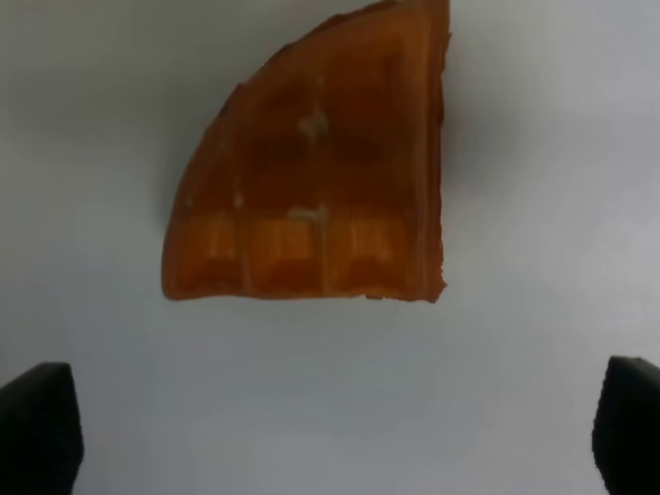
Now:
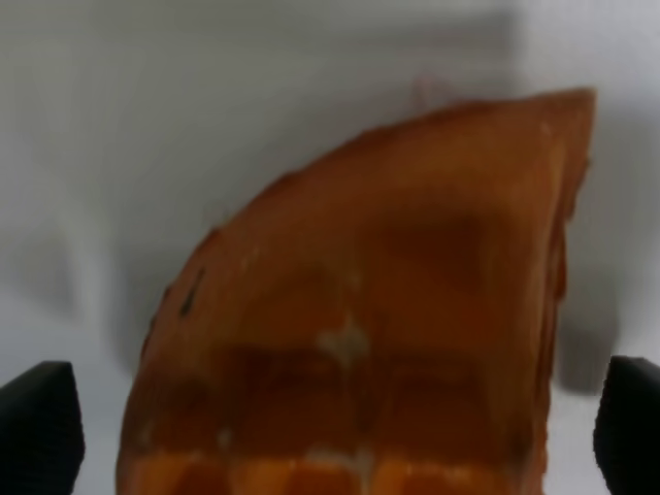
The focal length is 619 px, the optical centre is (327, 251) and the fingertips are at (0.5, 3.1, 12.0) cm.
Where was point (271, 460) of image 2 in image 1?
[266, 217]
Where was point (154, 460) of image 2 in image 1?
[193, 218]
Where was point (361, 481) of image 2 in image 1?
[321, 229]
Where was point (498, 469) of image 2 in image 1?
[403, 214]
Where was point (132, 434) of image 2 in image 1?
[181, 200]
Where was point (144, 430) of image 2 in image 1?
[189, 196]
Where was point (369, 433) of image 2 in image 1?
[327, 191]
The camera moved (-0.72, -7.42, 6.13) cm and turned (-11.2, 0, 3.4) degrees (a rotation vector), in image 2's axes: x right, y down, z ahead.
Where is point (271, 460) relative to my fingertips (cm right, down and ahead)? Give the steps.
In image 1: (266, 217)
Lens distortion: small
With the camera's turn undone = (266, 217) rotated by (11.2, 0, -3.4) degrees = (259, 97)
Parallax in y = 97 - 460 = -363 px
Pixels from centre = 97 - 251 = -154 px
Depth = (focal length × move down - pixels from centre × move ahead) / parallax = (619 × (-7.42) - (-154) × 6.13) / (-363) = (-4592.98 - (-944.02)) / (-363) = -3648.96 / (-363) = 10.1 cm
Right of the camera = (x - centre x) × depth / focal length = (271 - 327) × 10.1 / 619 = -0.9 cm
Down from the camera = (y - centre y) × depth / focal length = (460 - 251) × 10.1 / 619 = 3.4 cm
Offset = (right, down, depth) - fingertips = (-0.9, 3.4, 10.1) - (0.5, 3.1, 12.0) = (-1.4, 0.3, -1.9) cm
Is that point where the fingertips would close? yes
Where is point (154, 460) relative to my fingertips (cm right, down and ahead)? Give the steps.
In image 1: (193, 218)
Lens distortion: small
With the camera's turn undone = (193, 218) rotated by (11.2, 0, -3.4) degrees = (184, 102)
Parallax in y = 102 - 460 = -358 px
Pixels from centre = 102 - 251 = -149 px
Depth = (focal length × move down - pixels from centre × move ahead) / parallax = (619 × (-7.42) - (-149) × 6.13) / (-358) = (-4592.98 - (-913.37)) / (-358) = -3679.61 / (-358) = 10.3 cm
Right of the camera = (x - centre x) × depth / focal length = (154 - 327) × 10.3 / 619 = -2.9 cm
Down from the camera = (y - centre y) × depth / focal length = (460 - 251) × 10.3 / 619 = 3.5 cm
Offset = (right, down, depth) - fingertips = (-2.9, 3.5, 10.3) - (0.5, 3.1, 12.0) = (-3.4, 0.4, -1.7) cm
Is that point where the fingertips would close? maybe
